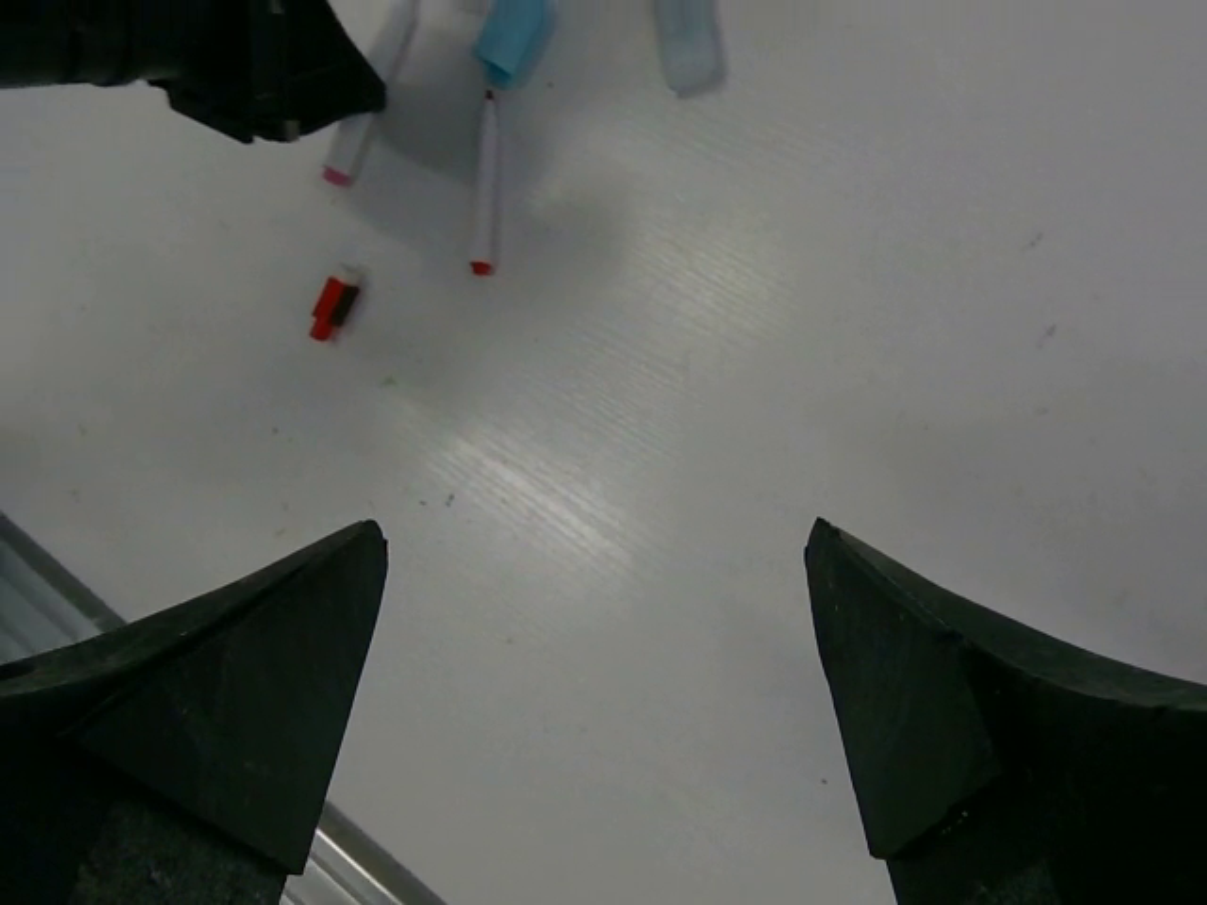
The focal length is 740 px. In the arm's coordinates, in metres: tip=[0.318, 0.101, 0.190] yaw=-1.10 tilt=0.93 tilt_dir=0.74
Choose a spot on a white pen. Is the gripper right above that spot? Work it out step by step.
White pen: pixel (483, 246)
Spot straight below the gripper: (748, 495)
Offset right in the picture ≈ -0.125 m
Offset up in the picture ≈ 0.116 m
Picture right, in the arm's axes = (cos(yaw), sin(yaw)) = (cos(-1.10), sin(-1.10)) = (0.454, -0.891)
Picture up, in the arm's axes = (-sin(yaw), cos(yaw)) = (0.891, 0.454)
Move = offset right · picture right + offset up · picture up = -0.125 · (0.454, -0.891) + 0.116 · (0.891, 0.454) = (0.047, 0.164) m
Target = tip + move = (0.318, 0.101) + (0.047, 0.164) = (0.365, 0.265) m
Length of the move = √(0.047² + 0.164²) = 0.171 m
Lined up (within 0.02 m)? 0.171 ≥ 0.02, so no
